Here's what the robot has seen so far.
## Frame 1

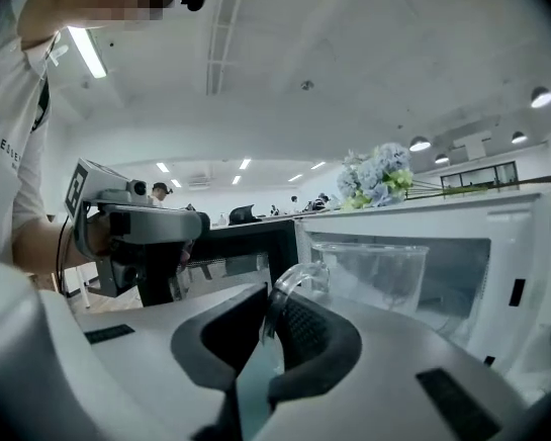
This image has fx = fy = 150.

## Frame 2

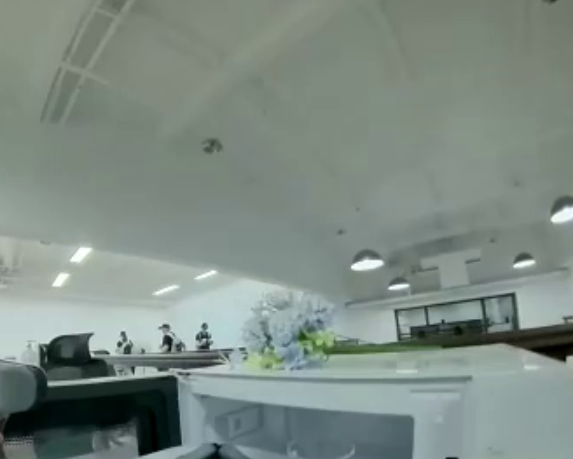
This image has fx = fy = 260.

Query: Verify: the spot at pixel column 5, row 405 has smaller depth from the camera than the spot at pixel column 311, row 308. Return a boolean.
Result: True
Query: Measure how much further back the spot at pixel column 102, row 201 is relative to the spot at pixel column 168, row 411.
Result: 7.3 feet.
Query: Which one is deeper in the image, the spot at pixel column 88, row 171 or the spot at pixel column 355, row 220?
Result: The spot at pixel column 355, row 220.
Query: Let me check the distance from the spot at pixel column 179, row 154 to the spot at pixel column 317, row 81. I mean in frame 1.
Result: 9.7 feet.
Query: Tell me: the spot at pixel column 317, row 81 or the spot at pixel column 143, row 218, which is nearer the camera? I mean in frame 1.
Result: The spot at pixel column 143, row 218.
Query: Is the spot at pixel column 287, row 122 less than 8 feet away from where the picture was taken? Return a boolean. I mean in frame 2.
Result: False
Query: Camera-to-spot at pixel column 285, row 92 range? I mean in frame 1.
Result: 8.2 feet.
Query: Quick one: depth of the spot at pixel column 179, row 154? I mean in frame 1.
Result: 7.4 feet.
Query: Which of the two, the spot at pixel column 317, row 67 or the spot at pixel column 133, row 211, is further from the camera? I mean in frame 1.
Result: The spot at pixel column 317, row 67.
